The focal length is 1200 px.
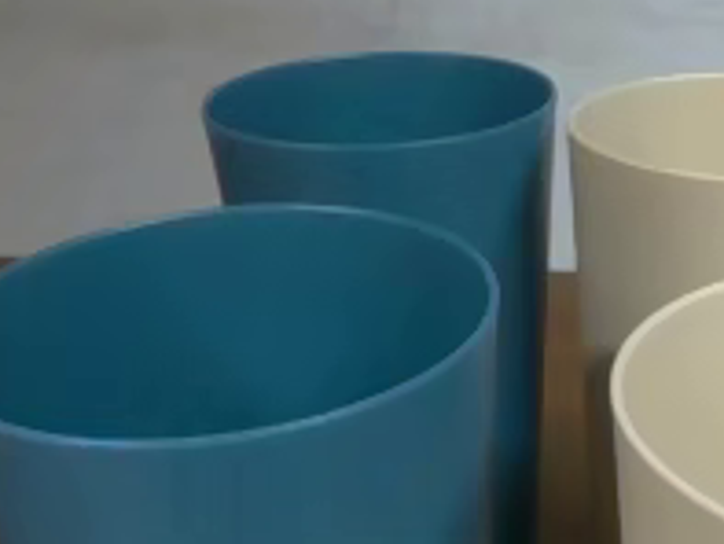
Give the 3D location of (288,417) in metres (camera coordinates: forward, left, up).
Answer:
(0.255, 0.014, -0.031)

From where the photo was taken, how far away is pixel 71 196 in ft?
2.269

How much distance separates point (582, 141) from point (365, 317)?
0.219 ft

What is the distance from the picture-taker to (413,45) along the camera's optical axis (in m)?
0.608

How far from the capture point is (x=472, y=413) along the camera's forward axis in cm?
19.0

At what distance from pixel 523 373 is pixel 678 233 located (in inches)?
3.06

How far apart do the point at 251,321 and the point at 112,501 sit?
0.280ft

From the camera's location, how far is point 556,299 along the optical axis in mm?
592

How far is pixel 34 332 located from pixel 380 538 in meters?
0.079

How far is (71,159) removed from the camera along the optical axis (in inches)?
26.91

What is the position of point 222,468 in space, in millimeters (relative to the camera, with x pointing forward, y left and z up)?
(163, 18, -26)

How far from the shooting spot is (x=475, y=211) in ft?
0.930

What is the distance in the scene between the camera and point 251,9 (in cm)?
62.3

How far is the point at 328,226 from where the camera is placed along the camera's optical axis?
0.240 meters

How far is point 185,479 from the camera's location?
16.4 cm

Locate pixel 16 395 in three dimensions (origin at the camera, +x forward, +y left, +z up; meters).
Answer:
(0.216, 0.057, -0.022)
